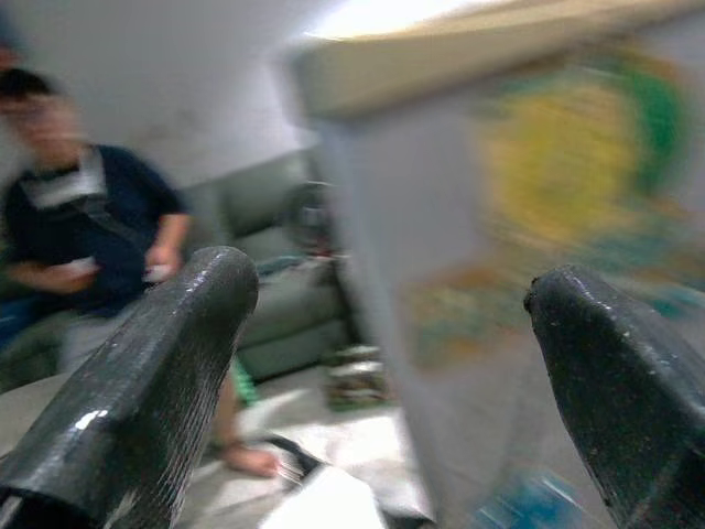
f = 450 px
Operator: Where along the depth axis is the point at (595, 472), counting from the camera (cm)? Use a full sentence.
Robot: In this image, the depth of the point at (595, 472) is roughly 7.7 cm.
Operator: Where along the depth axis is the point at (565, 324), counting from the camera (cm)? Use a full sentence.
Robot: In this image, the depth of the point at (565, 324) is roughly 8.5 cm.
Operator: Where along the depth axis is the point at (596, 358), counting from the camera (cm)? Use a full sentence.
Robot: In this image, the depth of the point at (596, 358) is roughly 7.5 cm.
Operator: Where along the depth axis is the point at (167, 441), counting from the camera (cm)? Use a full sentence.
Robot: In this image, the depth of the point at (167, 441) is roughly 6.4 cm.
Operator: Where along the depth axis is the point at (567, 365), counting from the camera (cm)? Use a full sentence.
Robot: In this image, the depth of the point at (567, 365) is roughly 8.5 cm.
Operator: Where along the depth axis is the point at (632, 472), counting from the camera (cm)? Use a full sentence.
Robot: In this image, the depth of the point at (632, 472) is roughly 6.7 cm.
